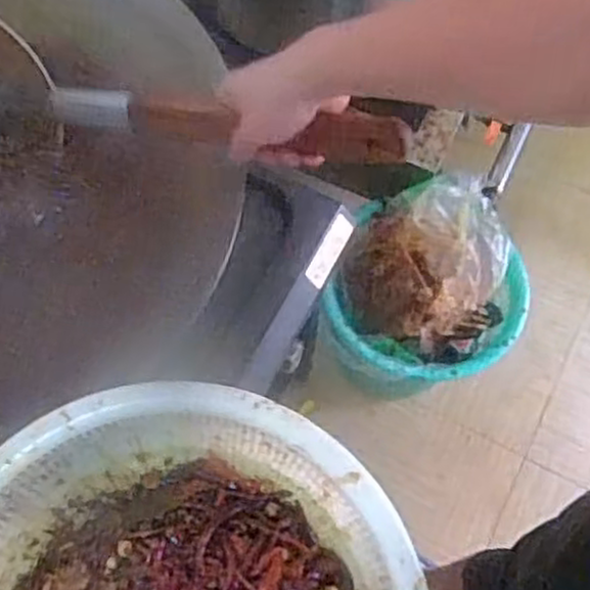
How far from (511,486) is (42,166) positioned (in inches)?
37.22

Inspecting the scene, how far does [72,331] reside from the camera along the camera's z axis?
0.721m

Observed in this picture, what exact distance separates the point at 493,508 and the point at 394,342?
38.0 cm

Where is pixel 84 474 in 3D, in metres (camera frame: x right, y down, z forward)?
(-0.172, 0.147, 0.602)

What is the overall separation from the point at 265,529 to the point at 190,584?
0.251 ft

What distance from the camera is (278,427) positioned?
1.840 feet

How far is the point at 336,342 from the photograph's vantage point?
43.77 inches

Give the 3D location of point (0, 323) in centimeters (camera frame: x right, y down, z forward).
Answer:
(-28.0, 2.8, 69.6)

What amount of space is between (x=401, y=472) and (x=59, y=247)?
30.70 inches

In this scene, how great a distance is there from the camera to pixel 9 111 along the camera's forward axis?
28.02 inches

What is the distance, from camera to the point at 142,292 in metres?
0.745

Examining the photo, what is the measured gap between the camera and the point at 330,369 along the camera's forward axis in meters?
1.345

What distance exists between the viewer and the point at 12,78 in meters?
0.711

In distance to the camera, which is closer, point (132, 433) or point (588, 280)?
point (132, 433)

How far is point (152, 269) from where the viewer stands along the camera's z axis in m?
0.746

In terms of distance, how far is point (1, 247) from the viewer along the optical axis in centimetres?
70.2

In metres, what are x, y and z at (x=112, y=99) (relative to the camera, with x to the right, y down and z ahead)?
(-0.164, -0.174, 0.668)

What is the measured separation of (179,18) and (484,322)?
61.3 centimetres

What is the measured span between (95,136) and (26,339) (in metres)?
0.207
